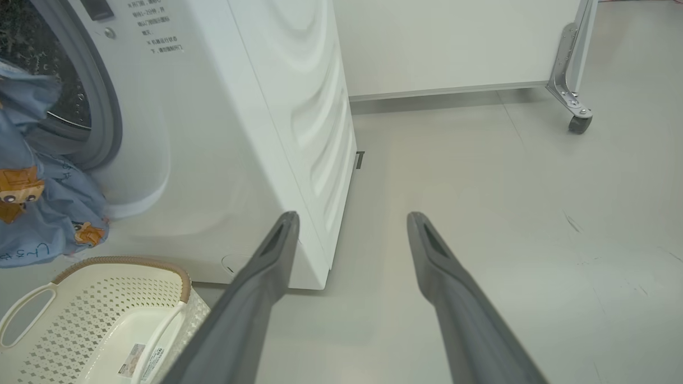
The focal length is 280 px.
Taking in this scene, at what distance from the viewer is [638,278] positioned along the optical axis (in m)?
0.419

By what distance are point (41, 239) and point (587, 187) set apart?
3.092 ft

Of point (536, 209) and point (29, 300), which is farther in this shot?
point (536, 209)

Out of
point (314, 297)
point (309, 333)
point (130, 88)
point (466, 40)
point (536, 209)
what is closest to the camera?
point (130, 88)

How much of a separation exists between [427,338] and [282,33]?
0.473 metres

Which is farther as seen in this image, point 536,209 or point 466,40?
point 466,40

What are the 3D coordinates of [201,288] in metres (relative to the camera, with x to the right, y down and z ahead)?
(-0.293, 0.201, 0.550)

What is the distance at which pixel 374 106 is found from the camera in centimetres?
109.9

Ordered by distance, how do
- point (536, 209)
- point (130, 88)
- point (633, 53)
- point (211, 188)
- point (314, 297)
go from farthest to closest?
point (633, 53) → point (536, 209) → point (314, 297) → point (211, 188) → point (130, 88)

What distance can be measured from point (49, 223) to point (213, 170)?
0.230m

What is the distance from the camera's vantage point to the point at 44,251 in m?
0.314

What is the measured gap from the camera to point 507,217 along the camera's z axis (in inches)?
22.31

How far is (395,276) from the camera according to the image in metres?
0.510

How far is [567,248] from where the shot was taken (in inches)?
19.13

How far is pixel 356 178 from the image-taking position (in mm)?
773

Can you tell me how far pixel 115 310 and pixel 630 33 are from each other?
2129 mm

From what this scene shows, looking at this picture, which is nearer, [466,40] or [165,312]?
[165,312]

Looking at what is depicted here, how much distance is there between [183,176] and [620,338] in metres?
0.629

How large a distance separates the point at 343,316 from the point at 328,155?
0.303 m

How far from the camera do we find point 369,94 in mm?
965

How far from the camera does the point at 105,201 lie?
0.401 metres

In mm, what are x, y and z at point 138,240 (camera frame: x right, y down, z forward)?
(-330, 78, 435)

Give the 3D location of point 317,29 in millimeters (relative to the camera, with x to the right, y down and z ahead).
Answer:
(-42, -269, 482)
